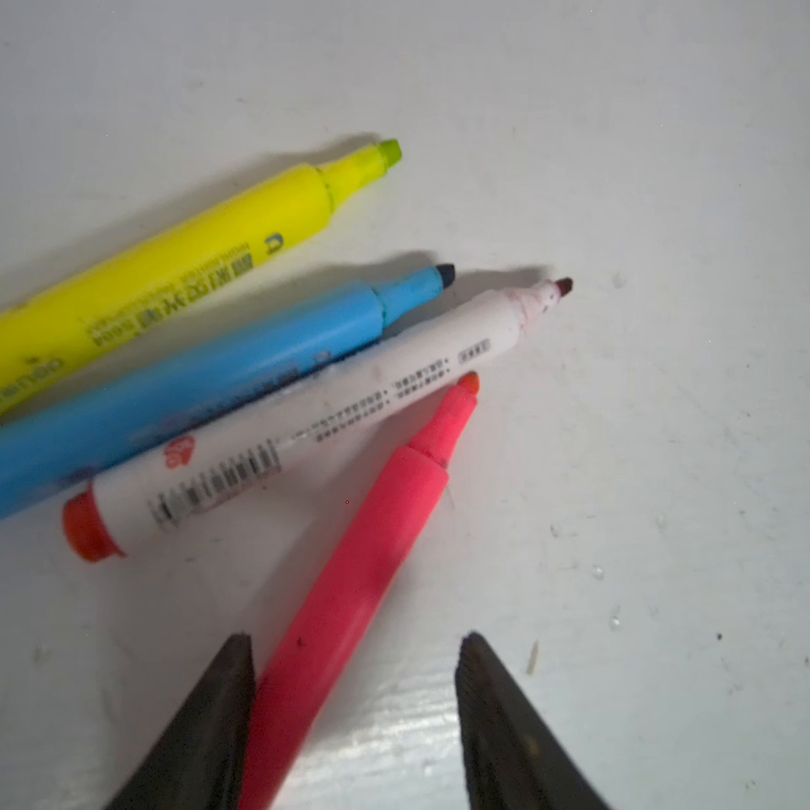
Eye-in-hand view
Seen from the camera, which direction should I sweep my arm to get from the yellow pen at pixel (x=99, y=301) over to the white pen at pixel (x=303, y=420): right or left?
(a) right
(b) left
(a) right
Which horizontal direction in the camera image points from the uncapped pink pen at pixel (x=366, y=554) toward the blue pen at pixel (x=156, y=414): right or left?
(a) right
(b) left
(b) left
Which side, left or right, should the arm veer to deliberately nudge the yellow pen at pixel (x=99, y=301)?
(a) left
(b) right
(a) left
If the frame were rotated by two half-turns, where would the blue pen at pixel (x=156, y=414) sit relative to the white pen at pixel (x=303, y=420), left or right?
(a) left
(b) right
(a) left
Rotating the picture 90 degrees counterclockwise, which would sit farther right, the uncapped pink pen at pixel (x=366, y=554) or the white pen at pixel (x=303, y=420)?
(a) the white pen
(b) the uncapped pink pen
(b) the uncapped pink pen
